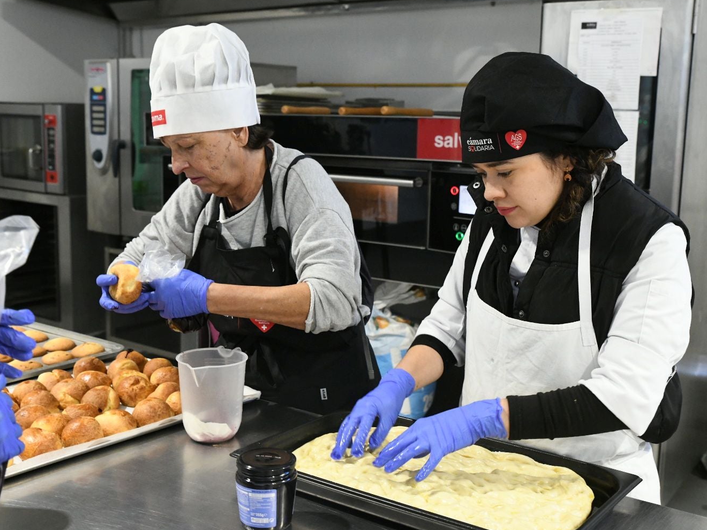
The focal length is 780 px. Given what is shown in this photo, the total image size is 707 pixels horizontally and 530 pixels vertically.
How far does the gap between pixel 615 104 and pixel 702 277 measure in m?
0.78

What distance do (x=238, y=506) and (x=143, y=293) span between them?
71 cm

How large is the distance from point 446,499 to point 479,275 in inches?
22.3

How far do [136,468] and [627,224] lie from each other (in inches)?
41.8

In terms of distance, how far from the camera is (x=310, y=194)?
199 cm

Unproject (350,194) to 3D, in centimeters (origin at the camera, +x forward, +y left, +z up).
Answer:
(306, 1, 28)

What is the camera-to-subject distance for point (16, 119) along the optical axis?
4064 millimetres

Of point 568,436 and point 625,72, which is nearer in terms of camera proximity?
point 568,436

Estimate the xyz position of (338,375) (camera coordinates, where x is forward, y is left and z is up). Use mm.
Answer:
(2086, 39, -296)

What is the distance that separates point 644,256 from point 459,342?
1.73ft

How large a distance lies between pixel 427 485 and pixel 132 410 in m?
0.75

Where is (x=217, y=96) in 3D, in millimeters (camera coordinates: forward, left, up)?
(1947, 341, 423)

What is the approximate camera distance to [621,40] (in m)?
2.46

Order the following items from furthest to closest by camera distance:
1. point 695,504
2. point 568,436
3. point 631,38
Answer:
point 695,504, point 631,38, point 568,436

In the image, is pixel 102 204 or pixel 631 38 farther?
pixel 102 204

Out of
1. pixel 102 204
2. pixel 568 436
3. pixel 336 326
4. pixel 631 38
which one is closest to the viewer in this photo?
pixel 568 436

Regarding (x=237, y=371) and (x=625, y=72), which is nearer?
(x=237, y=371)

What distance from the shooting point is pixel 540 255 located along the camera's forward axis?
1601mm

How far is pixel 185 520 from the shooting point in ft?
4.25

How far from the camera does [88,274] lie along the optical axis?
13.5 ft

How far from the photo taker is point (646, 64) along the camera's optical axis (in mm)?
2440

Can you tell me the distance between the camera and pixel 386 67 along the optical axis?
3713mm

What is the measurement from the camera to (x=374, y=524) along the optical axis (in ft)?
4.21
